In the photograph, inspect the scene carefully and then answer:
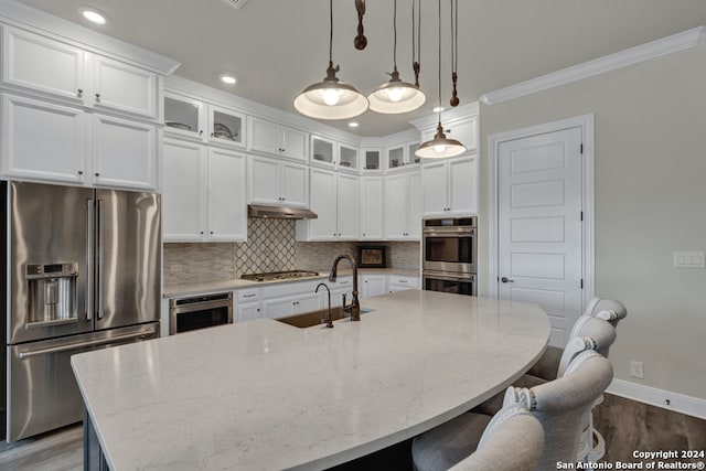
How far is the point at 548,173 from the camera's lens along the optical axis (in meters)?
3.18

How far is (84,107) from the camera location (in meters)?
2.38

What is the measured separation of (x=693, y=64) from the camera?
8.23 feet

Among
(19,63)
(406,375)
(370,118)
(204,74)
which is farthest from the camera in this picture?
(370,118)

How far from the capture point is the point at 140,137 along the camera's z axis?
2.63m

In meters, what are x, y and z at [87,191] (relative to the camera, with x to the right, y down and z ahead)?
(-1.85, -0.31, 2.34)

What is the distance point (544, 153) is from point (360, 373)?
302cm

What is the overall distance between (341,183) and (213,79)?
2.04m

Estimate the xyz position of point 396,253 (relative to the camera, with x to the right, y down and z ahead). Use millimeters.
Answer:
(668, 271, 5137)

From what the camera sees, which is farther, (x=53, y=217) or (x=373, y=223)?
(x=373, y=223)

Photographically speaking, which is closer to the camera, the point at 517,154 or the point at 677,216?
the point at 677,216

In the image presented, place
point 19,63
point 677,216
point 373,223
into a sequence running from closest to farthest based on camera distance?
1. point 19,63
2. point 677,216
3. point 373,223

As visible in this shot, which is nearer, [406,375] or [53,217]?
[406,375]

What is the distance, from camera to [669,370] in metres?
2.59

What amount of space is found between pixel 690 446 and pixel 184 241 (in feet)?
13.3

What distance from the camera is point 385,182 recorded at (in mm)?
4820

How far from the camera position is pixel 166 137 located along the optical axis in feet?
9.95

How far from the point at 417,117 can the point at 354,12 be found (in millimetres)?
2099

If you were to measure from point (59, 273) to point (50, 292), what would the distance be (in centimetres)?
14

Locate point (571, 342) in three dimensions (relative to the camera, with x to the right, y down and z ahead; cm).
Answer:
(81, 39, 123)

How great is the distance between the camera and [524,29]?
236cm

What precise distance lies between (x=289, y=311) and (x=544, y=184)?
291 cm

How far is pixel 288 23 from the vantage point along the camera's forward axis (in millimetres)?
2318
